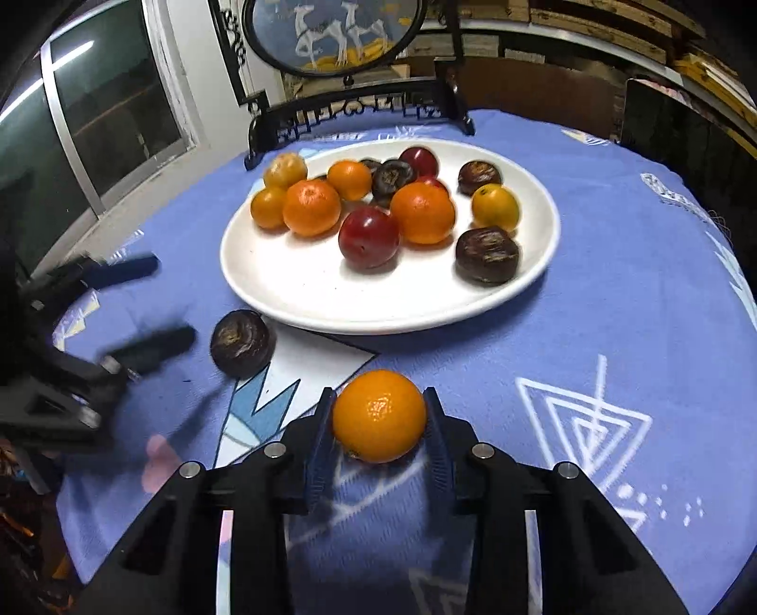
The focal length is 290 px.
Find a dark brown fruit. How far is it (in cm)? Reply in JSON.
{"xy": [487, 255], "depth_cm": 15.2}
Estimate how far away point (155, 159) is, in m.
0.872
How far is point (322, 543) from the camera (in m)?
0.099
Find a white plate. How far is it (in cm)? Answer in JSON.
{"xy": [301, 283], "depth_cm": 19.3}
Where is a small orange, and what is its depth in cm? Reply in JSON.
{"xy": [379, 410], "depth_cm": 10.0}
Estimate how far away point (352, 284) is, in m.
0.185
